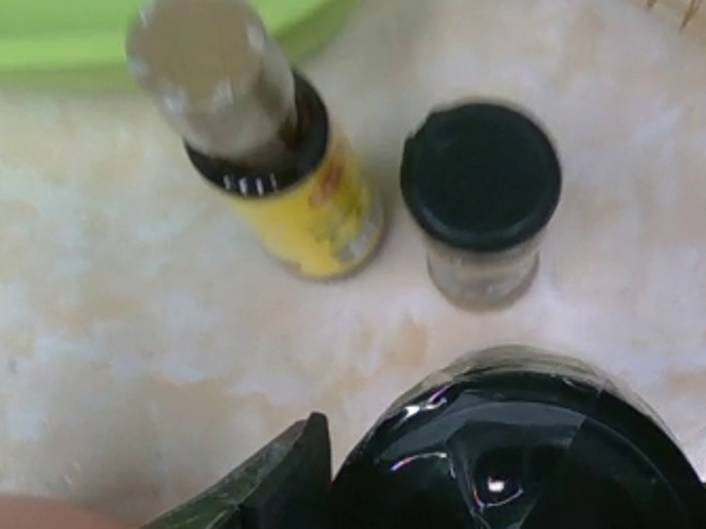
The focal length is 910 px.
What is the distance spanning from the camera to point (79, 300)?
35.0 centimetres

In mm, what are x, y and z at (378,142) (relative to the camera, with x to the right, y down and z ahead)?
(11, -45, 346)

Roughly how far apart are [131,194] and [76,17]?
71 millimetres

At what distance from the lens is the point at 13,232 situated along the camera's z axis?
0.36 metres

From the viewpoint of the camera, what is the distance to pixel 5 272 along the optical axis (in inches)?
14.03

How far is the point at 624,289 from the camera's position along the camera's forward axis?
1.055 feet

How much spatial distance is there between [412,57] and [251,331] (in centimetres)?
11.8

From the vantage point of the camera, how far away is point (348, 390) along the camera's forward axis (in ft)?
1.08

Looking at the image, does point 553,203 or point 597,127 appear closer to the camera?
point 553,203

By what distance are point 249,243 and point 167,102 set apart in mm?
153

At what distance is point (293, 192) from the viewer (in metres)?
0.24

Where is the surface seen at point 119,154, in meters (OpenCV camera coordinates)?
(-0.082, -0.039, 0.360)

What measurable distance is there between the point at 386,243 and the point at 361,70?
67 millimetres

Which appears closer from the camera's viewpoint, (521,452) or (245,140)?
(521,452)

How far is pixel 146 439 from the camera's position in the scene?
336mm

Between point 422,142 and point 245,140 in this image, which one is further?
point 422,142

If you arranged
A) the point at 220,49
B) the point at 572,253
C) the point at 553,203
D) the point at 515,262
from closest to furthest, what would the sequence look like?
the point at 220,49 < the point at 553,203 < the point at 515,262 < the point at 572,253

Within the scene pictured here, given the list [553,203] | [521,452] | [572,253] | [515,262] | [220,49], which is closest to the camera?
[521,452]

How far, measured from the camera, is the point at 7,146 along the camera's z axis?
1.202ft

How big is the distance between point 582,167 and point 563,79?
0.04 meters

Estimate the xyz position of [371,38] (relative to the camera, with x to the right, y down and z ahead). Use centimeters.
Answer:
(0.9, -8.5, 35.5)

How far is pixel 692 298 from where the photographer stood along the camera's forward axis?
1.041 ft

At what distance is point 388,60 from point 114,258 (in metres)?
0.12
